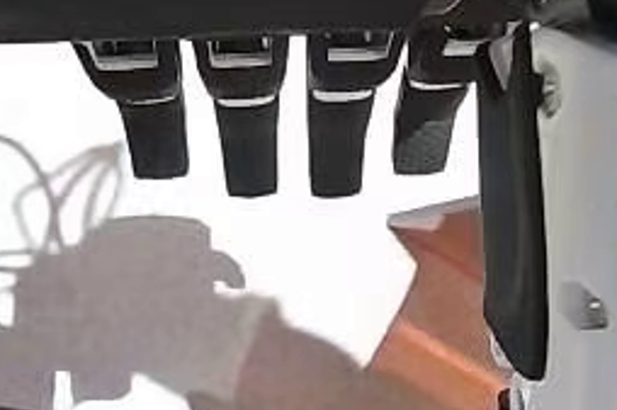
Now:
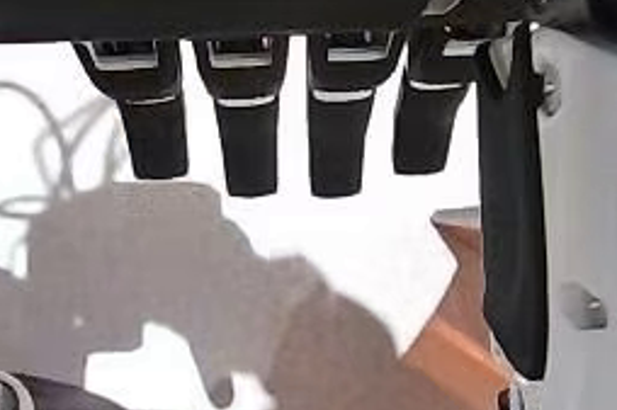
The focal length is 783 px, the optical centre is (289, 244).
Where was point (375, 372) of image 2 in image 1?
[344, 378]
